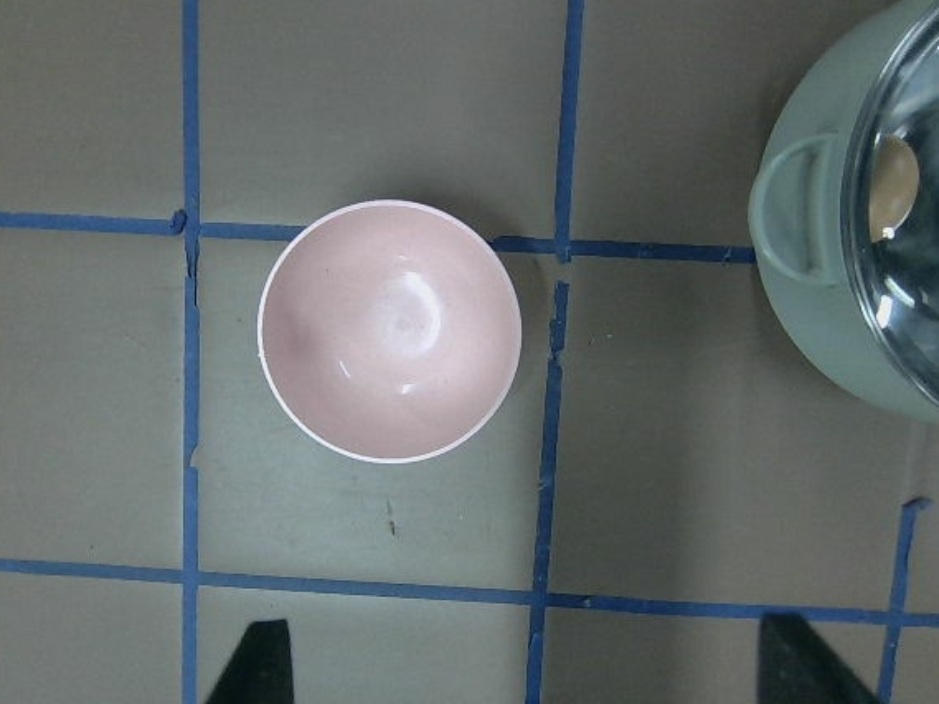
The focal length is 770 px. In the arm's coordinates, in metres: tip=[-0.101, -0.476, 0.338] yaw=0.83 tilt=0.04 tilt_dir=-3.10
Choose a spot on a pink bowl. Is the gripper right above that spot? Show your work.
Pink bowl: at (391, 320)
Spot straight below the gripper: (496, 405)
Gap right in the picture ≈ -0.066 m
Gap up in the picture ≈ 0.057 m
Picture right, in the arm's axes = (cos(yaw), sin(yaw)) = (cos(0.83), sin(0.83)) = (0.675, 0.738)
Picture up, in the arm's axes = (-sin(yaw), cos(yaw)) = (-0.738, 0.675)
Move = gap right × picture right + gap up × picture up = -0.066 × (0.675, 0.738) + 0.057 × (-0.738, 0.675) = (-0.087, -0.010) m
Goal = tip + move = (-0.101, -0.476) + (-0.087, -0.010) = (-0.188, -0.486) m
Distance to move = √((-0.087)² + (-0.010)²) = 0.088 m
Lined up (within 0.02 m)? 0.088 ≥ 0.02, so no
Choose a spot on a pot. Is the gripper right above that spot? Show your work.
Pot: at (868, 188)
Spot straight below the gripper: (496, 405)
Gap right in the picture ≈ 0.171 m
Gap up in the picture ≈ 0.118 m
Picture right, in the arm's axes = (cos(yaw), sin(yaw)) = (cos(0.83), sin(0.83)) = (0.675, 0.738)
Picture up, in the arm's axes = (-sin(yaw), cos(yaw)) = (-0.738, 0.675)
Move = gap right × picture right + gap up × picture up = 0.171 × (0.675, 0.738) + 0.118 × (-0.738, 0.675) = (0.028, 0.206) m
Goal = tip + move = (-0.101, -0.476) + (0.028, 0.206) = (-0.073, -0.270) m
Distance to move = √(0.028² + 0.206²) = 0.208 m
Lined up (within 0.02 m)? 0.208 ≥ 0.02, so no
